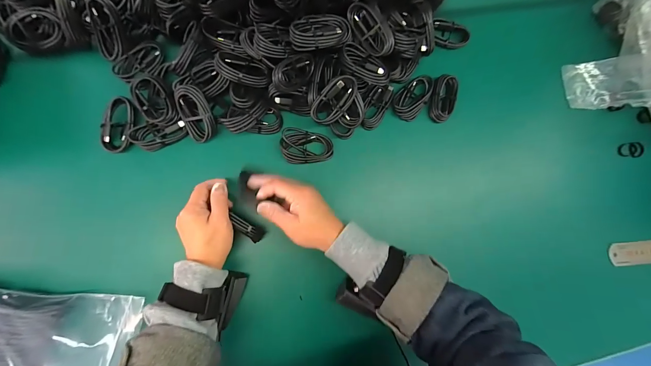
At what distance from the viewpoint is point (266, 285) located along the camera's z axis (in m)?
0.40

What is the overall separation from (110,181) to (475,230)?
79.0cm

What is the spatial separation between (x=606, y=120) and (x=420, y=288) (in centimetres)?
50.1

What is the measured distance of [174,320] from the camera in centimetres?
28.7

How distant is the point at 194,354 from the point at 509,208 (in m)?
0.66

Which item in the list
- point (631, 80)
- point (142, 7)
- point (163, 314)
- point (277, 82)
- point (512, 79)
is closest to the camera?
point (163, 314)

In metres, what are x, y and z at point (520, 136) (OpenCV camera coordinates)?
(0.428, -0.103, 0.607)

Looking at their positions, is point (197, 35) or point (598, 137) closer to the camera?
point (197, 35)

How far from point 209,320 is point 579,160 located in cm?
67.7

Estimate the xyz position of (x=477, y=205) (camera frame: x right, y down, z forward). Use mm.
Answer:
(385, 56, 701)

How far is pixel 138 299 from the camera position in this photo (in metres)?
0.36

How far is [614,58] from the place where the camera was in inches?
18.39

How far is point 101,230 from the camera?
0.46 metres

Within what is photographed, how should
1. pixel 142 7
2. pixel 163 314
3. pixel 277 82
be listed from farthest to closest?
pixel 142 7
pixel 277 82
pixel 163 314

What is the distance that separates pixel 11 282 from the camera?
15.48 inches

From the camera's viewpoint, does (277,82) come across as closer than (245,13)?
Yes

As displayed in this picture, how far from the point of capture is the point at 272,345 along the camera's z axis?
0.38 m

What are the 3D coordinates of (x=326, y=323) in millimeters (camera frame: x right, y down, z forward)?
(2, 198, 390)

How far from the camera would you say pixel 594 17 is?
1.691 feet

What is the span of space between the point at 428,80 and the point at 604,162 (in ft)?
1.24

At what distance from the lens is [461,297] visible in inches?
12.19

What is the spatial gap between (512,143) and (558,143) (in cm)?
9.7
